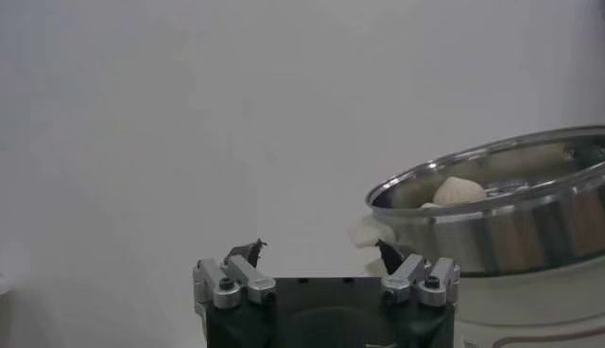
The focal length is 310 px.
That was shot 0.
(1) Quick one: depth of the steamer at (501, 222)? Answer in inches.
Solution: Approx. 10.9 inches.
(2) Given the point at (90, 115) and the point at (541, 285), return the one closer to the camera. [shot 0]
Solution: The point at (541, 285).
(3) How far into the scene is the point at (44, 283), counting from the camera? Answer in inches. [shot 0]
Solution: Approx. 23.7 inches.
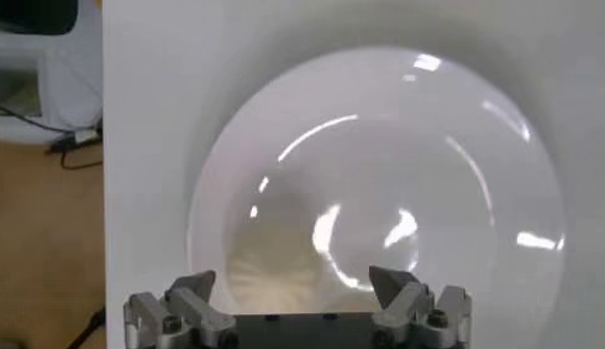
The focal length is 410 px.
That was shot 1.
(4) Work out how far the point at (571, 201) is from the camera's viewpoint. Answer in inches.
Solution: Approx. 14.8 inches.
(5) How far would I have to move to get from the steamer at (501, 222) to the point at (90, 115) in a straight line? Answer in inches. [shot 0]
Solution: Approx. 27.3 inches.
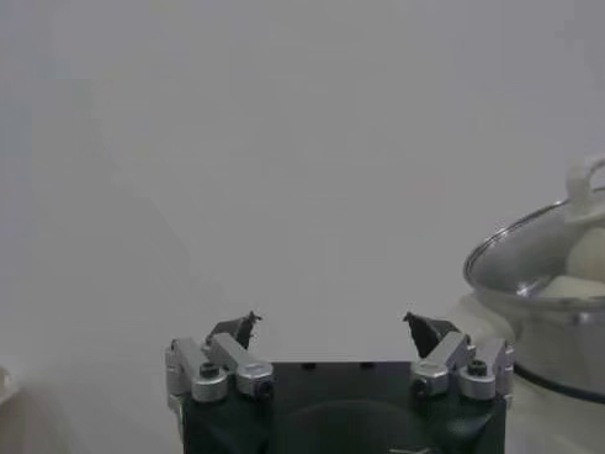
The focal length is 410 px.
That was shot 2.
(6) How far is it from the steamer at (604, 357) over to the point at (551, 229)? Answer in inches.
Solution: Approx. 8.3 inches.
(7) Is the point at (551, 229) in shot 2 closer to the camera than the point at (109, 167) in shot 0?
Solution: Yes.
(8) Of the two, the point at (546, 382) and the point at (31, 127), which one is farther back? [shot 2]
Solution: The point at (31, 127).
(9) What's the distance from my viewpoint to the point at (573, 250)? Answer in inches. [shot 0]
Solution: Approx. 10.5 inches.
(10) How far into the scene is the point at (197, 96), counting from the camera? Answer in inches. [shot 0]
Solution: Approx. 24.9 inches.
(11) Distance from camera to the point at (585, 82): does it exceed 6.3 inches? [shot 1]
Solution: Yes.
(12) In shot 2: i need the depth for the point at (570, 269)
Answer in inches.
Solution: Approx. 16.1 inches.
